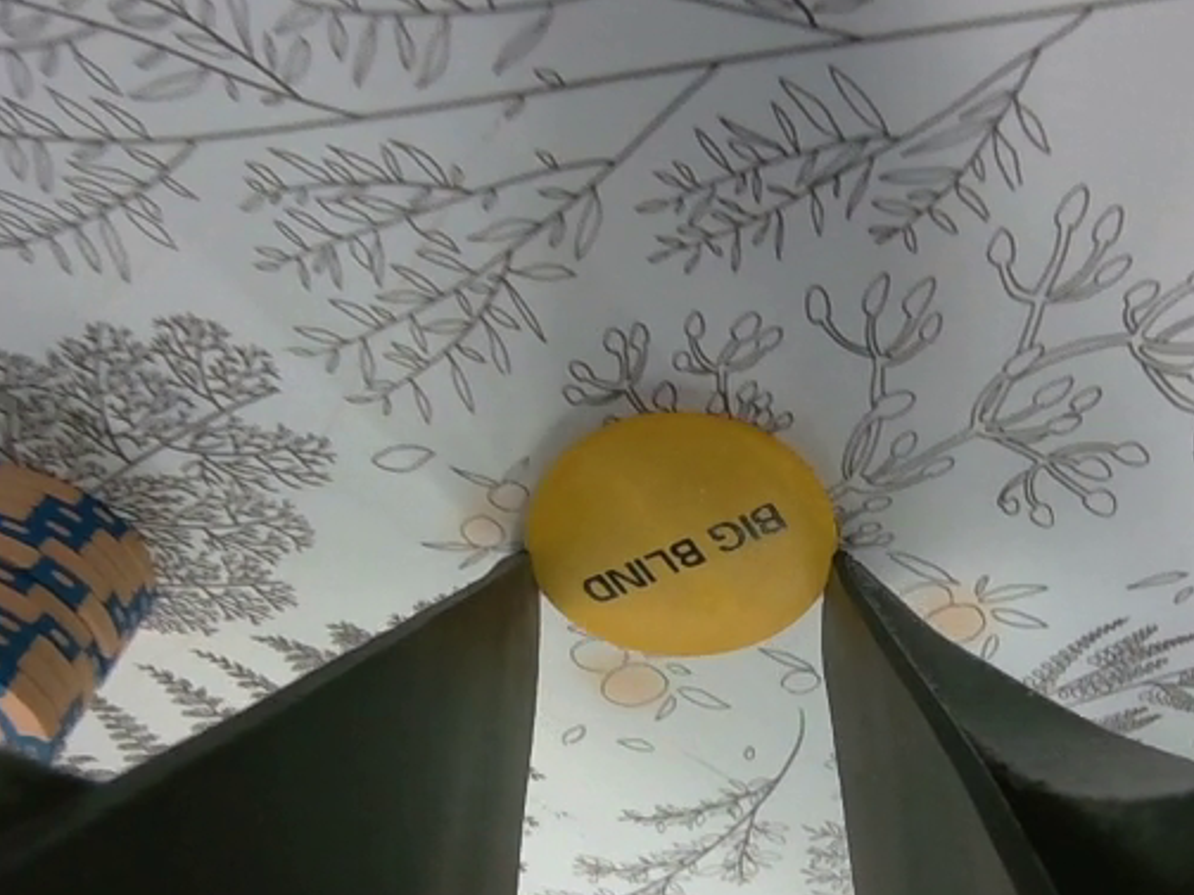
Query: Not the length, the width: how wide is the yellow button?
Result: Just about 0.047m.
